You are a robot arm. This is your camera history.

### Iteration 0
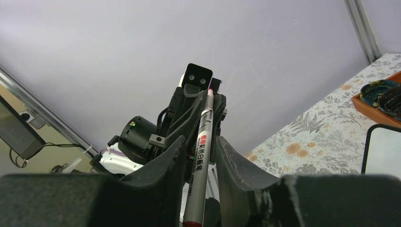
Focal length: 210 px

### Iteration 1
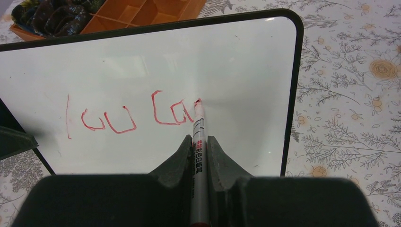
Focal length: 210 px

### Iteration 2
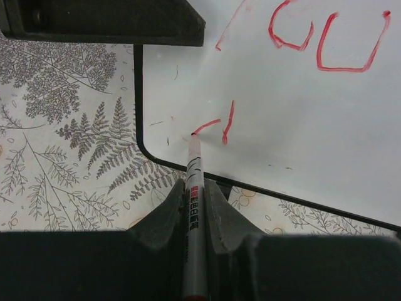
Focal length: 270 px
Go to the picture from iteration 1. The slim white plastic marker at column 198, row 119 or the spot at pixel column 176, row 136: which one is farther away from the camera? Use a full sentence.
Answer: Checking the slim white plastic marker at column 198, row 119 against the spot at pixel column 176, row 136, the farther from the camera turns out to be the spot at pixel column 176, row 136.
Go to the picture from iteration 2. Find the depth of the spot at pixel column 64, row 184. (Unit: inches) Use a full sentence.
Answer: Along the camera's viewing axis, the spot at pixel column 64, row 184 is 9.7 in out.
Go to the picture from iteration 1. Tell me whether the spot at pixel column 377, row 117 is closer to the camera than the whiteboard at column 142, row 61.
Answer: no
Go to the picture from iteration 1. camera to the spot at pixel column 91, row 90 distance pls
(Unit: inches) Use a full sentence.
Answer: The estimated depth of the spot at pixel column 91, row 90 from the camera is 7.7 in.
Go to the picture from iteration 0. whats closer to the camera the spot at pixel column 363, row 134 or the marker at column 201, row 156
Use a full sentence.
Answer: Measured from the camera, the closer of the spot at pixel column 363, row 134 and the marker at column 201, row 156 is the marker at column 201, row 156.
